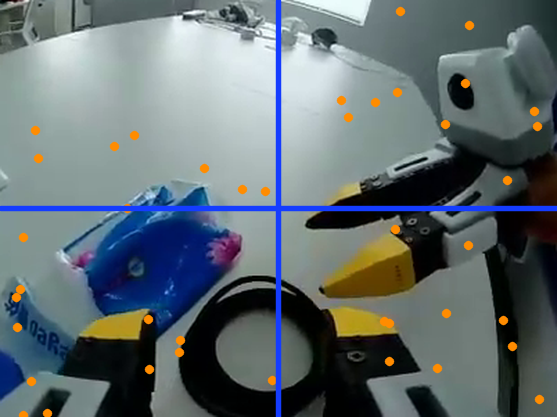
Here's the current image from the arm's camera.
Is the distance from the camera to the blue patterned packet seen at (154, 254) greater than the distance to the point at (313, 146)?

Nope

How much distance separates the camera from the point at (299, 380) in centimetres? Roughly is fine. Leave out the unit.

18

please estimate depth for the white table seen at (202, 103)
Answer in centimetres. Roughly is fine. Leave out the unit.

44

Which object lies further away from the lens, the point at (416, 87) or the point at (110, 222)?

point at (416, 87)

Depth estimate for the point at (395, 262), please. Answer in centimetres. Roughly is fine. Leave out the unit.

13

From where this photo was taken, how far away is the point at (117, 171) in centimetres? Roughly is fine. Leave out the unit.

28

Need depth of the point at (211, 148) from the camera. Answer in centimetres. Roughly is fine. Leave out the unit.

36

